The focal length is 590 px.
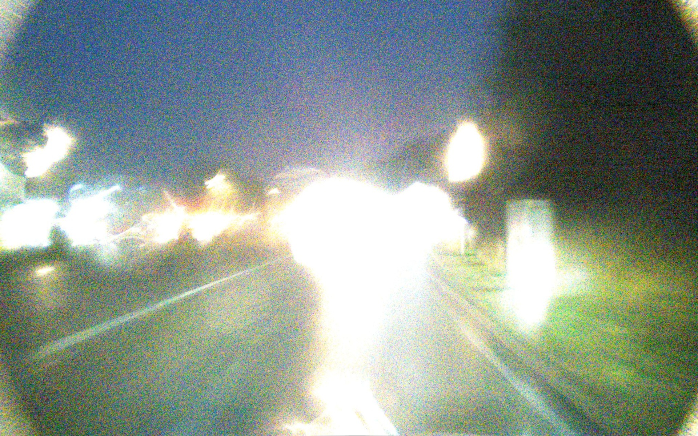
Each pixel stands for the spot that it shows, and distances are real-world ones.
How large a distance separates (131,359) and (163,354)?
38 centimetres

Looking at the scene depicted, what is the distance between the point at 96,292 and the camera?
10.9 m

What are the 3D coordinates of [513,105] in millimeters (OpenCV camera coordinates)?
(5113, -3364, 18955)

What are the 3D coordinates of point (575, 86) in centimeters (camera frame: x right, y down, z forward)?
(581, -321, 1544)

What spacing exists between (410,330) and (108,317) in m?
4.31

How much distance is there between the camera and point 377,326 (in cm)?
824

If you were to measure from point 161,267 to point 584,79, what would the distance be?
40.2 ft

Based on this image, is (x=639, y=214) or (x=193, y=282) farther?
(x=193, y=282)

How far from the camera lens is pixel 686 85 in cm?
1159

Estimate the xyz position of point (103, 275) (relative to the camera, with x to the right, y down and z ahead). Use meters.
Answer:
(-5.81, 1.34, 13.56)

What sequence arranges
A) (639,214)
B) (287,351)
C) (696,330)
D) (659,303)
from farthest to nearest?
(639,214), (659,303), (696,330), (287,351)

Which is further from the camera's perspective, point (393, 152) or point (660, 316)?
point (393, 152)

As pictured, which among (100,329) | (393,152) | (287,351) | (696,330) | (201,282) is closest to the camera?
(287,351)

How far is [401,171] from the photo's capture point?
42.4 m

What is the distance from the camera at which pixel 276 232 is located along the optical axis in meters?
37.1

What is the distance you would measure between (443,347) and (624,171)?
7.34 meters

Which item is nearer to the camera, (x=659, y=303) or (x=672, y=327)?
(x=672, y=327)

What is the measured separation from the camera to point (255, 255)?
70.2 feet

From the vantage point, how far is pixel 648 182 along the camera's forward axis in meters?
12.1

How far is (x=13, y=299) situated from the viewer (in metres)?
9.66

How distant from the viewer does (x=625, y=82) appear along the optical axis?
42.5ft

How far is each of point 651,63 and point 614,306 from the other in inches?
286

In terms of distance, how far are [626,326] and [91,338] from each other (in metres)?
6.53
